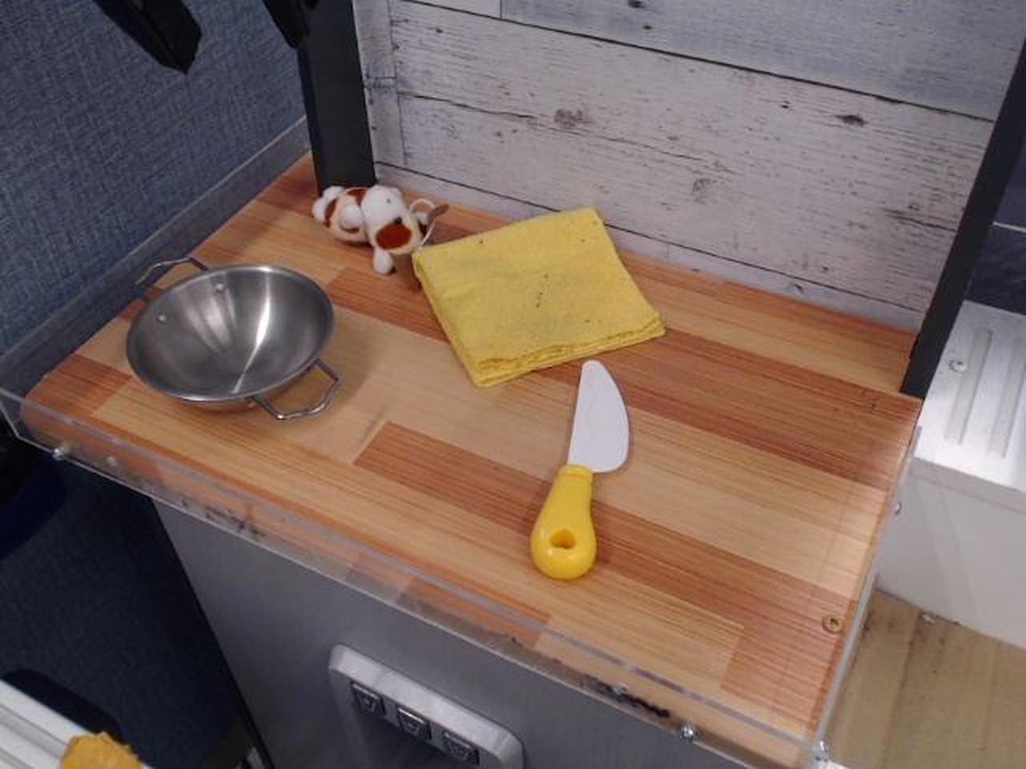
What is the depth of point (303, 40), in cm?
38.2
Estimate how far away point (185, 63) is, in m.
0.400
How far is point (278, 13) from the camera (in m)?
0.369
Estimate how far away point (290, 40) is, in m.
0.382
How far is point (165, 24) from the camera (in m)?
0.390
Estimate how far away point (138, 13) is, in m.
0.373
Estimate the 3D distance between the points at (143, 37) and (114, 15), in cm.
1.3
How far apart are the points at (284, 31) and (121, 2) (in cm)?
6.1
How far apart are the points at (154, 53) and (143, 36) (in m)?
0.010
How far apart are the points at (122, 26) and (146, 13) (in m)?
0.011
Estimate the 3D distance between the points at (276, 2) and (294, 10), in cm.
0.7
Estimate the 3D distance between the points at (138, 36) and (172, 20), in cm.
1.8
